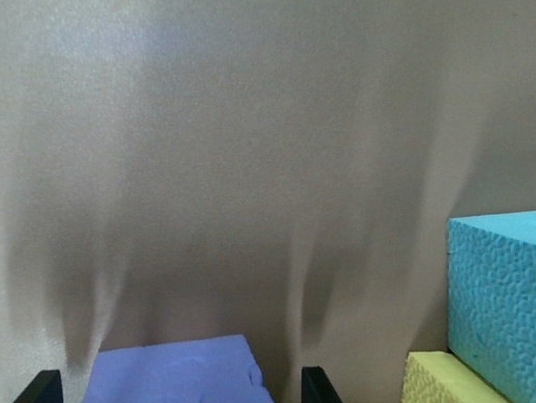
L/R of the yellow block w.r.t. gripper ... Right
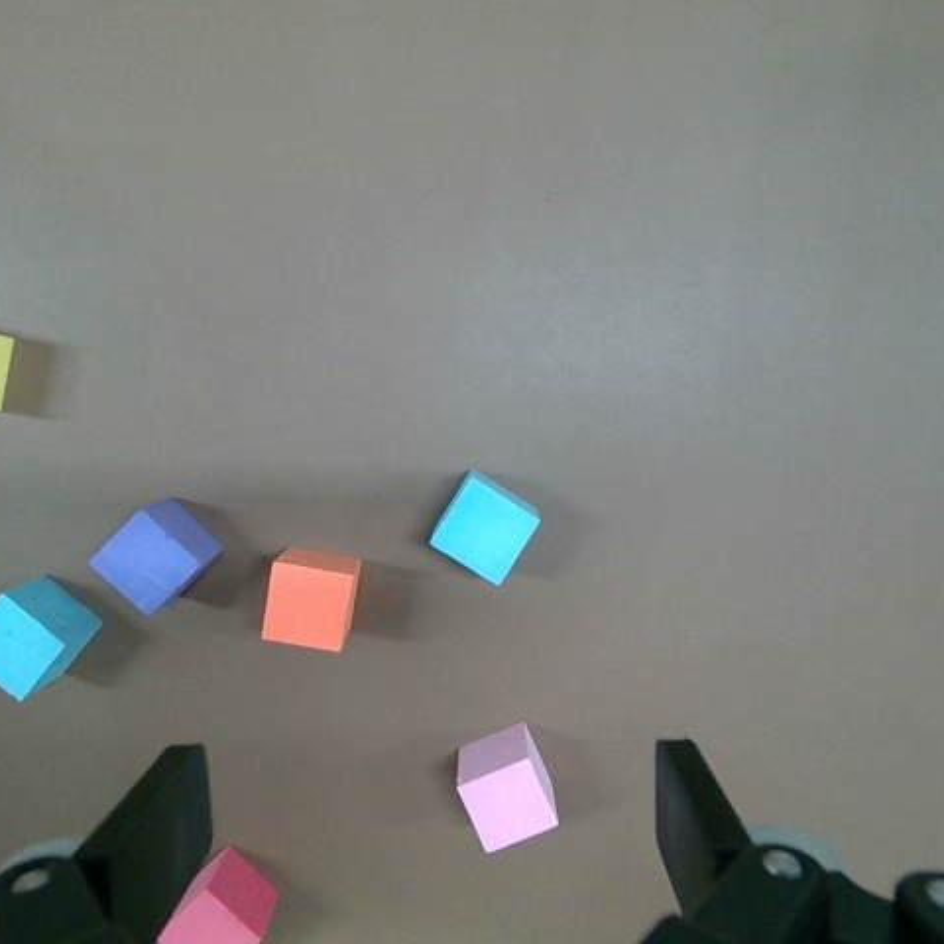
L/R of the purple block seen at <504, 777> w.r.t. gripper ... Right
